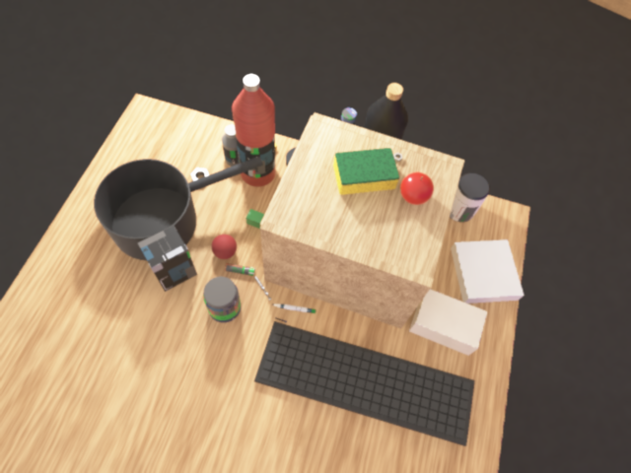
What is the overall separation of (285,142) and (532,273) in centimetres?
130.6

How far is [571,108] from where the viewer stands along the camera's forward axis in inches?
98.04

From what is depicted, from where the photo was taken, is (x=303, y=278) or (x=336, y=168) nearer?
(x=336, y=168)

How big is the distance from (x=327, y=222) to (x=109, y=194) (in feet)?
1.734

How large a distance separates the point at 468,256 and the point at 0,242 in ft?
5.951

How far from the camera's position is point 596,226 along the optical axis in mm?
2178

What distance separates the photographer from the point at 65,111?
7.515 feet

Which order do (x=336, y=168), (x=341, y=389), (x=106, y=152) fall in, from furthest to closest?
(x=106, y=152) → (x=341, y=389) → (x=336, y=168)

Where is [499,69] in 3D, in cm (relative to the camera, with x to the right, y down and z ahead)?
(96.2, -87.5, 258.8)

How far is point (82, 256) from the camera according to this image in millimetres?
1105

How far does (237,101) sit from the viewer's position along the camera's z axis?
1.007 metres

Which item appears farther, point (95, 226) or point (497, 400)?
point (95, 226)

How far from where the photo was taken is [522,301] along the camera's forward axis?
6.534ft

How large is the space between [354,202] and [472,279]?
1.194ft

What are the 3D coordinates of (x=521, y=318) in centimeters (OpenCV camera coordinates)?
(81.3, 32.6, 195.6)

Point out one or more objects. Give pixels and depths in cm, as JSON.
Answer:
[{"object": "sponge", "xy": [366, 170], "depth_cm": 91.4}, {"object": "bottle", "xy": [230, 146], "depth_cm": 117.0}, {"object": "keyboard", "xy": [368, 382], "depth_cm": 99.9}]

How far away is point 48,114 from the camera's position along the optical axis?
7.471 feet

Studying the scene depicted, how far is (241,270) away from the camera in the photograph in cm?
109.5
